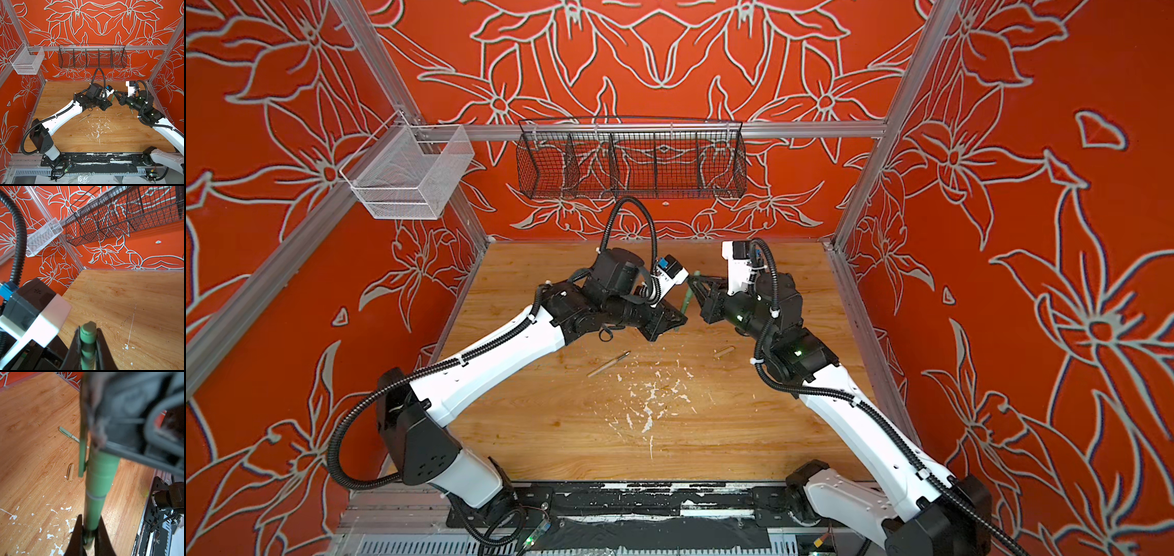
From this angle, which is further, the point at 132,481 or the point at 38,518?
the point at 132,481

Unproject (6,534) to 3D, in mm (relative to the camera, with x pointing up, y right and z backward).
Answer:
(-165, -216, -257)

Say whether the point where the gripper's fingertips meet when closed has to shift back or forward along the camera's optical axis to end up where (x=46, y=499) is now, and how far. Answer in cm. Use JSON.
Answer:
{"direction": "forward", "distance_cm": 21.6}

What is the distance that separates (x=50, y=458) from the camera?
1.181ft

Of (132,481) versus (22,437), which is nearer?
(22,437)

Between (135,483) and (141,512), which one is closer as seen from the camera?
(141,512)

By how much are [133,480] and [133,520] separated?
14.1 cm

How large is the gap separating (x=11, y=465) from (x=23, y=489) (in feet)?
0.274

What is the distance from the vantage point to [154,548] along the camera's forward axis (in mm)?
369

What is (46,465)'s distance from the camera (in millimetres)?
346

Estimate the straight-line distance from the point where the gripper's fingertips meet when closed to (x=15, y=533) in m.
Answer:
0.282

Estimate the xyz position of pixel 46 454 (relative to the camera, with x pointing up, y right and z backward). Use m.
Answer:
(0.034, -0.163, -0.360)

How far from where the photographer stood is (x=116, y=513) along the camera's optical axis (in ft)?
1.209

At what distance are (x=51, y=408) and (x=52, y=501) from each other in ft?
1.168

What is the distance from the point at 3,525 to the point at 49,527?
11.2 cm

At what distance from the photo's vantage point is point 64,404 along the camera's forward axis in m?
0.467

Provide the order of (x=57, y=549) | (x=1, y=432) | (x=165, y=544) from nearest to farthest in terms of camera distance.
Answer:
(x=57, y=549), (x=1, y=432), (x=165, y=544)

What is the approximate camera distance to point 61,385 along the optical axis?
505mm

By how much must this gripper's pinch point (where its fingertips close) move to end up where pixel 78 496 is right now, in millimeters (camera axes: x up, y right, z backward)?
(-54, -41, -250)

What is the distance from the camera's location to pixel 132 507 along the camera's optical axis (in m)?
0.397

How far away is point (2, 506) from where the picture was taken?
0.272 meters

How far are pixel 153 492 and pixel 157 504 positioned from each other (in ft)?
0.161

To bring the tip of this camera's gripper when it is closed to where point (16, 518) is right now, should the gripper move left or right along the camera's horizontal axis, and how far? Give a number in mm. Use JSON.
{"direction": "left", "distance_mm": 197}

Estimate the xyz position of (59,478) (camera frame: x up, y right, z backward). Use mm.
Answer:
(-45, -110, -346)

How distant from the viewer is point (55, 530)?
293 millimetres

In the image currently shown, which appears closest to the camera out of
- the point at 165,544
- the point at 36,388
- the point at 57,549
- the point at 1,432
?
the point at 57,549

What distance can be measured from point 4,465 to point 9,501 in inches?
4.03
